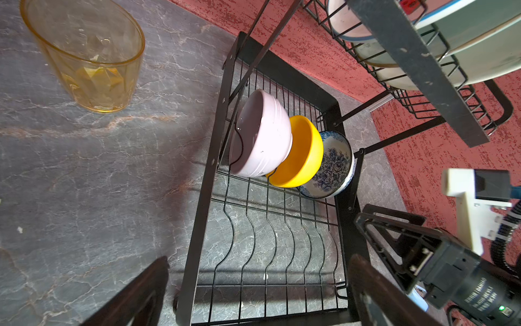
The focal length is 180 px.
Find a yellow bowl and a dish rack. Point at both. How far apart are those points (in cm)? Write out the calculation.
Yellow bowl: at (297, 169), depth ≈ 25.4 cm
Dish rack: at (266, 268), depth ≈ 26.9 cm
Offset across the image ≈ 14.3 cm
Depth offset = 26.9 - 25.4 = 1.5 cm
Straight-line distance = √(offset across the image² + depth offset²) = √(14.3² + 1.5²) = 14.4 cm
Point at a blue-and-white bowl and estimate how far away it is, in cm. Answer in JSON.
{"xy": [330, 181], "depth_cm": 34.1}
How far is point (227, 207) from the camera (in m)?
0.27
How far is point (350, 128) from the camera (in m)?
0.60
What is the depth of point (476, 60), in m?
0.16
